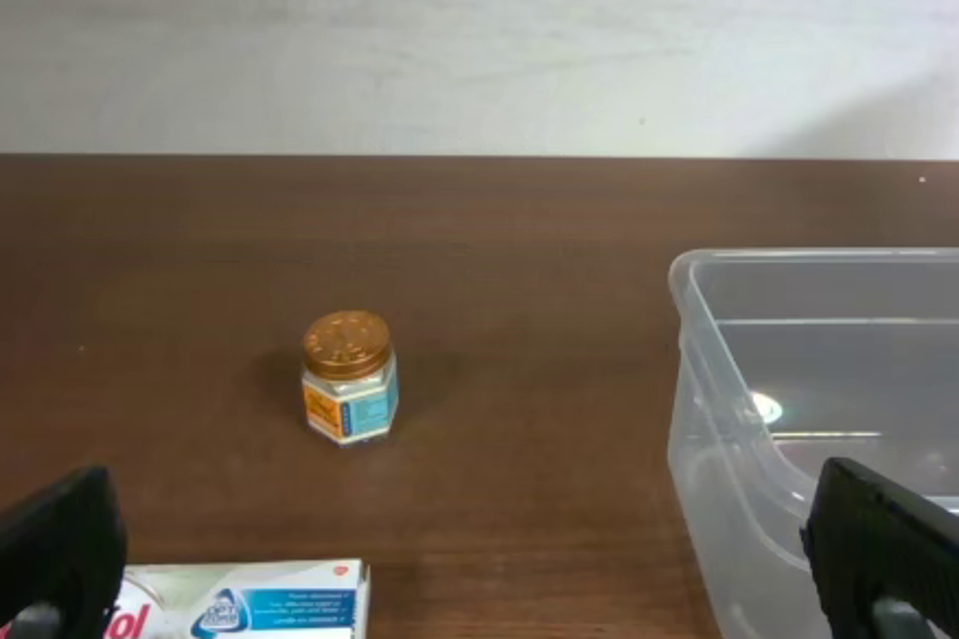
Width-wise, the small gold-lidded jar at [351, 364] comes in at 43 mm.
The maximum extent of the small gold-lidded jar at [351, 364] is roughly 61 mm.
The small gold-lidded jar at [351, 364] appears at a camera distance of 317 mm.
